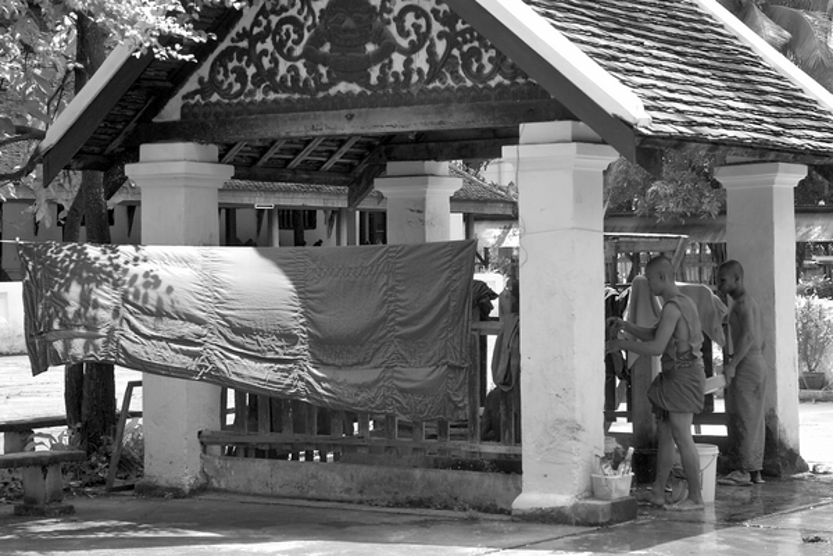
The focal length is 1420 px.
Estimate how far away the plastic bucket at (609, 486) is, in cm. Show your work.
Endpoints: (591, 486), (631, 487)
Actual size ≈ 28.1 cm
Apparent size = √((631 − 591)² + (487 − 486)²) = 40 px
Distance = focal length × actual size ÷ apparent size = 1420 × 28.1 ÷ 40 = 997.5 cm
